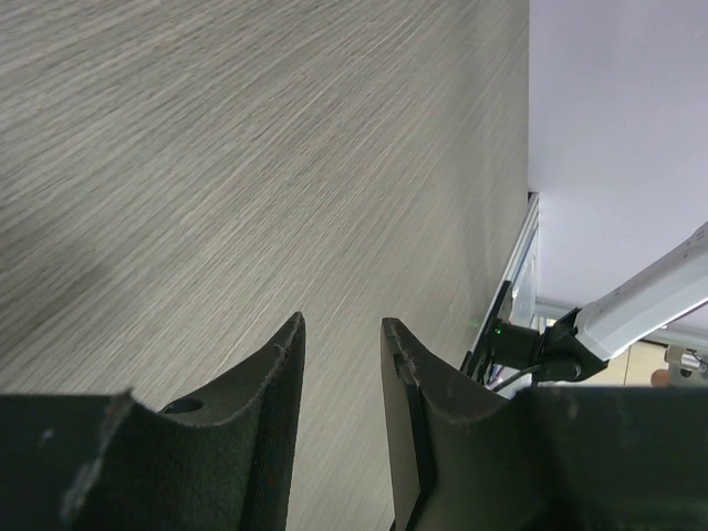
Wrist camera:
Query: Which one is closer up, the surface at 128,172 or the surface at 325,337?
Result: surface at 128,172
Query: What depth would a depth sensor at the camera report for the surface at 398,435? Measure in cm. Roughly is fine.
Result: 9
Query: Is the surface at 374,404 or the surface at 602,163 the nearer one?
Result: surface at 374,404
